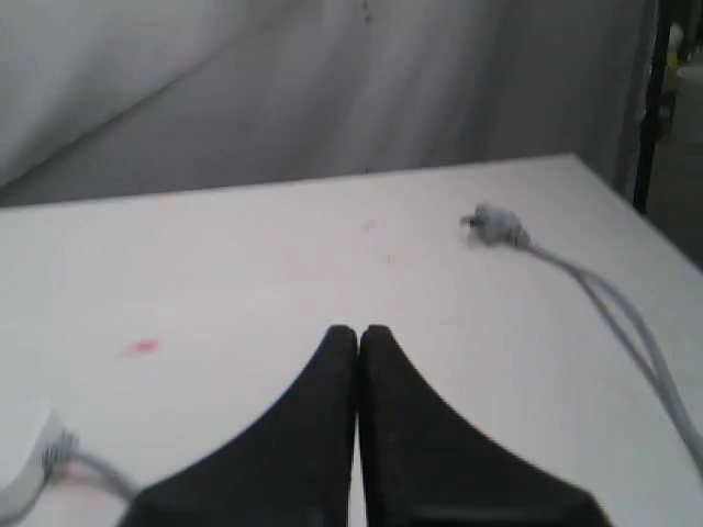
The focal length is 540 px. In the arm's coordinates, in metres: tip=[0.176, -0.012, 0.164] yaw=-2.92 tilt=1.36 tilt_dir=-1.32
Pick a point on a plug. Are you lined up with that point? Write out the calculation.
Plug: pixel (494, 225)
Going straight down, the gripper lands: below the image
Error right in the image ≈ 0.125 m
Error up in the image ≈ 0.363 m
Image right, in the arm's axes = (cos(yaw), sin(yaw)) = (cos(-2.92), sin(-2.92)) = (-0.976, -0.220)
Image up, in the arm's axes = (-sin(yaw), cos(yaw)) = (0.220, -0.976)
Move = error right × image right + error up × image up = 0.125 × (-0.976, -0.220) + 0.363 × (0.220, -0.976) = (-0.042, -0.382) m
Target = tip + move = (0.176, -0.012) + (-0.042, -0.382) = (0.134, -0.394) m
Distance to move = √((-0.042)² + (-0.382)²) = 0.384 m
Lined up (within 0.02 m)? 0.384 ≥ 0.02, so no
